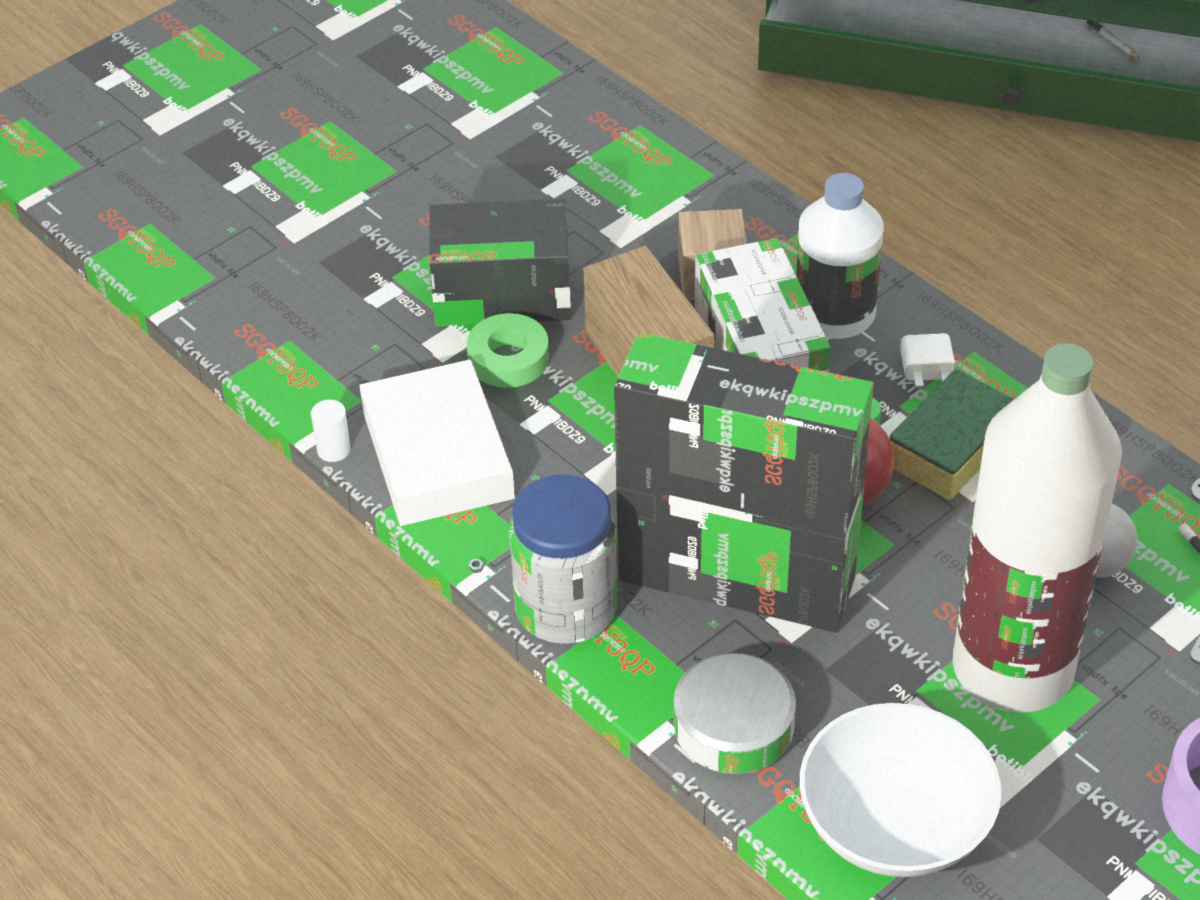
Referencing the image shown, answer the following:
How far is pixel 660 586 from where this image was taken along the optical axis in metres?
1.747

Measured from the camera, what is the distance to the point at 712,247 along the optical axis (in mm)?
1926

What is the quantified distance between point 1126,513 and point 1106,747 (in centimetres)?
18.6

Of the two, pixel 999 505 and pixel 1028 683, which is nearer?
pixel 999 505

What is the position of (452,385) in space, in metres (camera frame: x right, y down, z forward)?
(-0.116, -0.051, 1.853)

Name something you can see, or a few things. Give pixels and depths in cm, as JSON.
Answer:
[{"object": "box", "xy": [499, 261], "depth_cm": 189.4}, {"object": "can", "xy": [734, 713], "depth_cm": 163.2}]

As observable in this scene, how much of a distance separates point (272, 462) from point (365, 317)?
1000 mm

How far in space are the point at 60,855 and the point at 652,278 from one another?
3.546 ft

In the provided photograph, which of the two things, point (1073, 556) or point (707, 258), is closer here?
point (1073, 556)

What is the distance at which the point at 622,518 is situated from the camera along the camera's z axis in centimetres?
170.3

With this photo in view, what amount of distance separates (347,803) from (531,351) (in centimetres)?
85.7

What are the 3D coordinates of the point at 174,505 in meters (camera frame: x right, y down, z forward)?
(-0.520, 0.068, 2.879)

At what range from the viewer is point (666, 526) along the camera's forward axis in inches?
66.69

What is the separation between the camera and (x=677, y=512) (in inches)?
66.09

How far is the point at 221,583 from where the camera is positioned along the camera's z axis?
279.4 cm

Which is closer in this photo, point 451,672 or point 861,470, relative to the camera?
point 861,470

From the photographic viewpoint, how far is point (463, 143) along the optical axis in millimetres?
2102

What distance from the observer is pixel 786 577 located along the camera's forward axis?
1693mm
